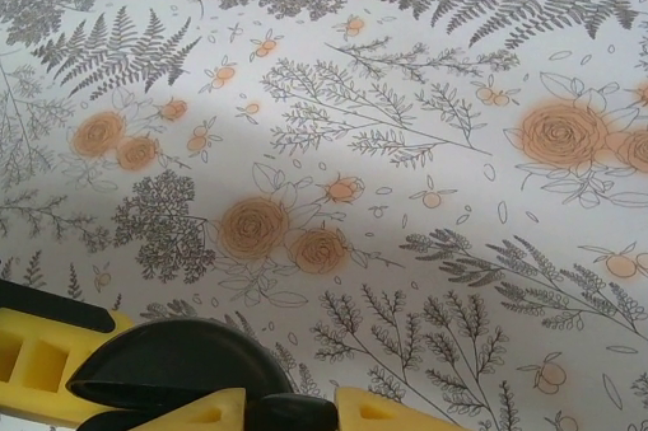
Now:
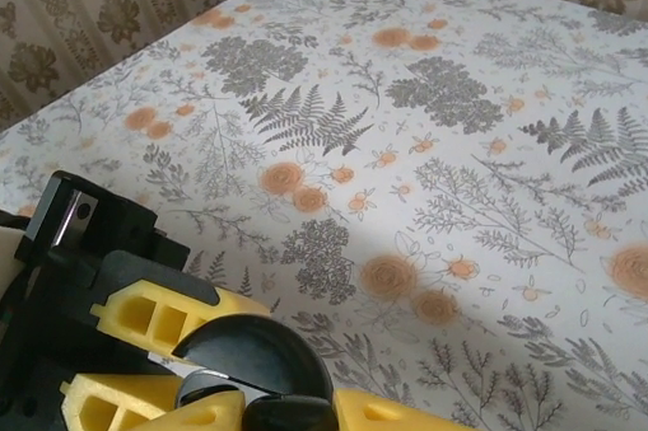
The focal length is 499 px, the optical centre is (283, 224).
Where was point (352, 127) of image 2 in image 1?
[175, 48]
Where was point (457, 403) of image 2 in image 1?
[373, 371]
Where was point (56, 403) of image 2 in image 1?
out of view
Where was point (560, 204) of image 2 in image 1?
[443, 76]
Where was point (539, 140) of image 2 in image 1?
[401, 6]
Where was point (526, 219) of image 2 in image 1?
[406, 106]
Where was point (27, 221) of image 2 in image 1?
out of view
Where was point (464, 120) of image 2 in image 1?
[308, 4]
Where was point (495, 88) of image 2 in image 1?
out of view
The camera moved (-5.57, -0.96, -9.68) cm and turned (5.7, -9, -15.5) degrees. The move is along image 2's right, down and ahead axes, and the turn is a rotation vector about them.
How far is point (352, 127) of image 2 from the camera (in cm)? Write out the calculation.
Same point in image 1: (175, 48)
Lens distortion: small
Corrected for the turn = (175, 48) rotated by (-5.7, 9, 15.5) degrees = (298, 93)
Shift in x = 298 - 352 = -54 px
Pixels from centre = 298 - 283 = 15 px
Depth = (focal length × move right - pixels from centre × move ahead) / shift = (499 × (-5.57) - 15 × (-9.68)) / (-54) = (-2779.43 - (-145.2)) / (-54) = -2634.23 / (-54) = 48.8 cm
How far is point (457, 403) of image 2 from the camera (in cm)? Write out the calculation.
Same point in image 1: (373, 371)
Lens distortion: small
Corrected for the turn = (373, 371) rotated by (-5.7, 9, 15.5) degrees = (407, 464)
Shift in y = 464 - 403 = 61 px
Pixels from centre = 464 - 224 = 240 px
Depth = (focal length × move down - pixels from centre × move ahead) / shift = (499 × (-0.96) - 240 × (-9.68)) / 61 = (-479.04 - (-2323.2)) / 61 = 1844.16 / 61 = 30.2 cm
